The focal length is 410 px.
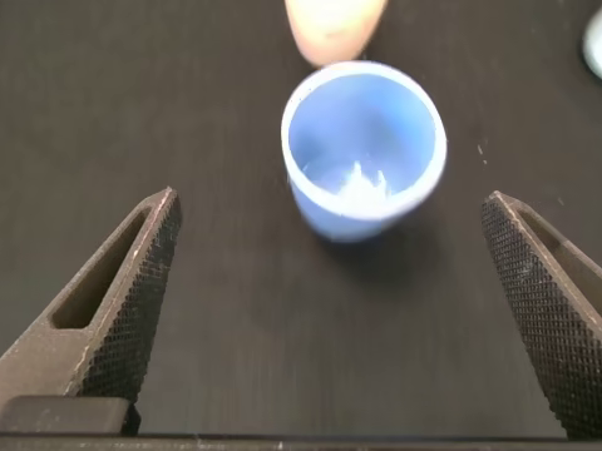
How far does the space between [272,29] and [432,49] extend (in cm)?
13.0

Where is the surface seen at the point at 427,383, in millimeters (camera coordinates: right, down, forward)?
(79, 100, 256)

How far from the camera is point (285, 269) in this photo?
278 mm

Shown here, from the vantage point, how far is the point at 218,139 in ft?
1.008

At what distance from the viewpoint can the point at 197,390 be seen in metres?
0.256

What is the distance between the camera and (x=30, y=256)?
28.2 centimetres

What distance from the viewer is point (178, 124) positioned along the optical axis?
31.1cm

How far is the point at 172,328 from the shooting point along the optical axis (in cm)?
26.8

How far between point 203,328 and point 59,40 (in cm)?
27.4

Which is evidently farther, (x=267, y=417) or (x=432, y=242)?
(x=432, y=242)

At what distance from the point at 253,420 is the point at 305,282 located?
3.62 inches

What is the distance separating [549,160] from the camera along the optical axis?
0.294m

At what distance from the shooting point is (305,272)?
0.277 m

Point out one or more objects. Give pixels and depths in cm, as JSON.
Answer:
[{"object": "beige cup", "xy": [331, 29], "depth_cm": 27.1}, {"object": "blue cup", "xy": [363, 149], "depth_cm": 26.7}]

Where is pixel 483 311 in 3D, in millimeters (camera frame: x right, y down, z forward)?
(120, 57, 268)

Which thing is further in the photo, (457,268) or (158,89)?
(158,89)

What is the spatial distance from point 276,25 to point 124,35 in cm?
12.8
